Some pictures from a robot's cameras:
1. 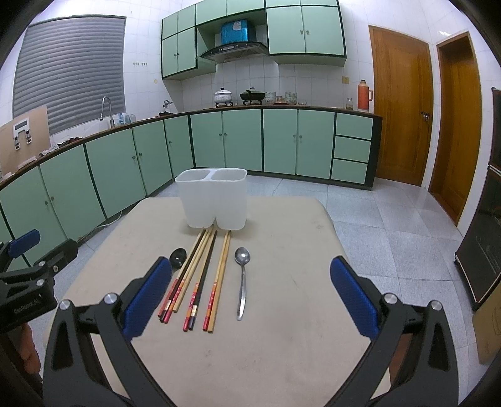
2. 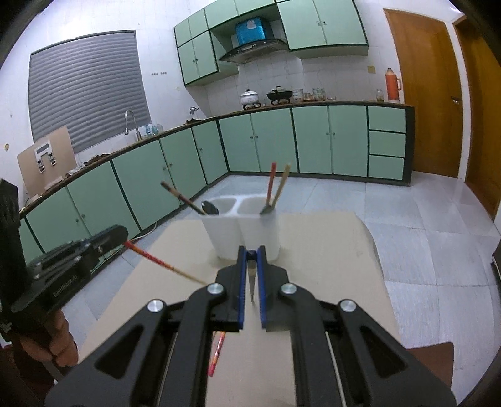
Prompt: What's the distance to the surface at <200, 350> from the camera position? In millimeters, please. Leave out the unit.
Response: 44

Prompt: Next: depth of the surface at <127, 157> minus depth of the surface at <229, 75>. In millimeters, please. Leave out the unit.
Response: -936

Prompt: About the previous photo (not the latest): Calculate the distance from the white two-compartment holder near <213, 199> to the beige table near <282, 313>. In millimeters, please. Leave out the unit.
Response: 262

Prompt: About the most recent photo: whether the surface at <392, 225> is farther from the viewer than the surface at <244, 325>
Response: yes

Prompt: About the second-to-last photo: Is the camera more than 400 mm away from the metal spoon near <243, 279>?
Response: no

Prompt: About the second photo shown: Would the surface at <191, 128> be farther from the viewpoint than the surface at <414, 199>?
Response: yes

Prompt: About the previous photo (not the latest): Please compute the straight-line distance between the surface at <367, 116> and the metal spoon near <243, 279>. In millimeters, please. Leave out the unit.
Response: 1817

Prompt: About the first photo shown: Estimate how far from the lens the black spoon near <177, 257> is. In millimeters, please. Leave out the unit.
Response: 334

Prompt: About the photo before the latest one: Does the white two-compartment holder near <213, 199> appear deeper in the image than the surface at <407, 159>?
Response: no

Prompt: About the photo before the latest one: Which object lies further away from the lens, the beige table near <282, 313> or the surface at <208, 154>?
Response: surface at <208, 154>

